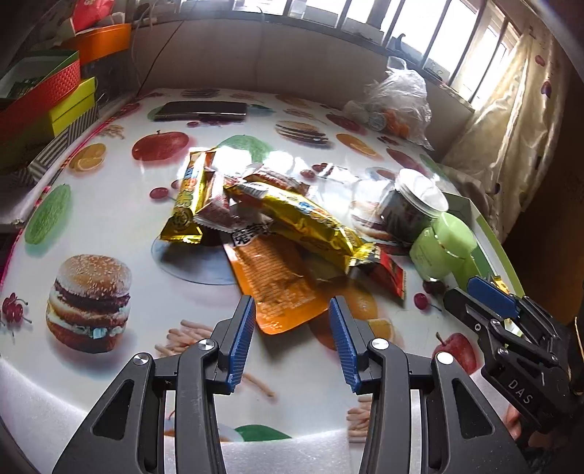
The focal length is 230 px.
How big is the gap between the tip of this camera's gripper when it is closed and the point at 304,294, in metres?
0.034

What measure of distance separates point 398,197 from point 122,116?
480mm

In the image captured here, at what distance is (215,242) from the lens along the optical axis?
0.179 m

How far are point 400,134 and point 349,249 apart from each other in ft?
1.669

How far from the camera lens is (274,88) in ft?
1.574

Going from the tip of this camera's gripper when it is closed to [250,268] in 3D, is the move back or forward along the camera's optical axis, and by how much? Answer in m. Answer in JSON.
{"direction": "forward", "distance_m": 0.037}

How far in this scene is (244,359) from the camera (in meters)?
0.084

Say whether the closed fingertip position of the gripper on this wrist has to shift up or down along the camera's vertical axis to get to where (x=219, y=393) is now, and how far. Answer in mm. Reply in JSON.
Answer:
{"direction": "down", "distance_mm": 19}

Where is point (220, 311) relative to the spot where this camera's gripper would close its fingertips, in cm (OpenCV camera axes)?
(-4.9, 1.2, 1.7)

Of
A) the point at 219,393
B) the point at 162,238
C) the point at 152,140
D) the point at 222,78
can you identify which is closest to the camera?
the point at 219,393

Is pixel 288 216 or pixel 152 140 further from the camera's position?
pixel 152 140

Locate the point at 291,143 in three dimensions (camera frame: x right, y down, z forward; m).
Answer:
(0.002, -0.150, 0.309)

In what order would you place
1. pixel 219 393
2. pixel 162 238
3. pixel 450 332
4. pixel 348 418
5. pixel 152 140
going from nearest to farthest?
pixel 219 393
pixel 348 418
pixel 162 238
pixel 450 332
pixel 152 140

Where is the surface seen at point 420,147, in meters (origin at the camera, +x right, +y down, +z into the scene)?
(0.352, -0.262, 0.491)

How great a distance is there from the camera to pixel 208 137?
0.906 ft

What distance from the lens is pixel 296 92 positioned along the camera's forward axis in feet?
1.621

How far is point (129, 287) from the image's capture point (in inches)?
5.35

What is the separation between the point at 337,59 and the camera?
427 millimetres

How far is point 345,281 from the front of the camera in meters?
0.186

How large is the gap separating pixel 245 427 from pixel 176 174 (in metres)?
0.243

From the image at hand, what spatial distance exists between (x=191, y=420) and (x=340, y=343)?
0.232ft

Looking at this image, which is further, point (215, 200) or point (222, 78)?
point (222, 78)

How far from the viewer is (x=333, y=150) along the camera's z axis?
0.329 metres

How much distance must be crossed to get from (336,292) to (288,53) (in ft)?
1.860

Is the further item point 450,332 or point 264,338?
point 450,332

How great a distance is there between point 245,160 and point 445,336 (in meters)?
0.302

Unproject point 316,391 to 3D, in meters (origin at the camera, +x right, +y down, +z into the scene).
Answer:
(0.018, 0.100, 0.129)
